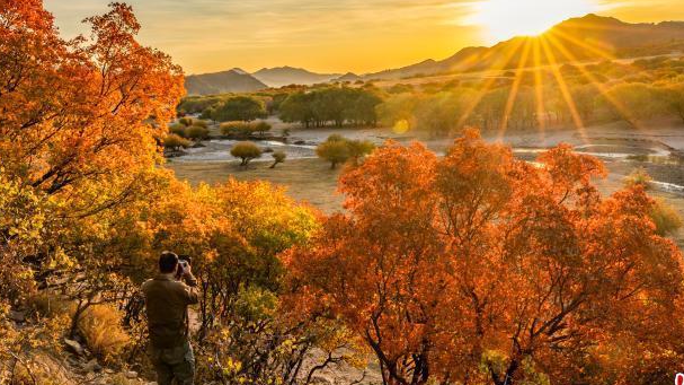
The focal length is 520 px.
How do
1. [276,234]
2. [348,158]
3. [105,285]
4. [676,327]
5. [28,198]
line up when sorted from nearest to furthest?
[28,198]
[676,327]
[105,285]
[276,234]
[348,158]

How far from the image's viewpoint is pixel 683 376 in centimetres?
1026

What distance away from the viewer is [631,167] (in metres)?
58.2

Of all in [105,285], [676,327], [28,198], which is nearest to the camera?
[28,198]

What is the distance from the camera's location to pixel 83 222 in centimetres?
1253

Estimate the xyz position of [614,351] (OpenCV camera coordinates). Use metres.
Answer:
(5.73, 3.34, 11.11)

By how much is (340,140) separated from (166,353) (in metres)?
63.2

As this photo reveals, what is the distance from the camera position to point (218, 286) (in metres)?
16.4

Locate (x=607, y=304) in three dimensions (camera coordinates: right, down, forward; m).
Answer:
(5.56, 2.33, 11.03)

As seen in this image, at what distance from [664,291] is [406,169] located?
5.96m

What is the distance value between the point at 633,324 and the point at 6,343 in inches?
454

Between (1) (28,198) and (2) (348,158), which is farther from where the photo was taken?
(2) (348,158)

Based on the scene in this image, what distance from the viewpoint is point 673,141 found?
7376cm

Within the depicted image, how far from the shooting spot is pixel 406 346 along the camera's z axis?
12093mm

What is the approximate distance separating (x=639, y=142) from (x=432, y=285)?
75.6m

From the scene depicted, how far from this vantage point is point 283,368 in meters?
14.8

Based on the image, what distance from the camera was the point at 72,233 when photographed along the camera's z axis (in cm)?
1283

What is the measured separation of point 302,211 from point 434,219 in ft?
17.8

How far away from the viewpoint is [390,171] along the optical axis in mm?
12275

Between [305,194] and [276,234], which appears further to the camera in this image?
[305,194]

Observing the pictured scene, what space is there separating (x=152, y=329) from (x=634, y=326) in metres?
9.63

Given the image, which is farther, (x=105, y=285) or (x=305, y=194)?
(x=305, y=194)

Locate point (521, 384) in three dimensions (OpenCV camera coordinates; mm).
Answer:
(3722, 3984, 10958)
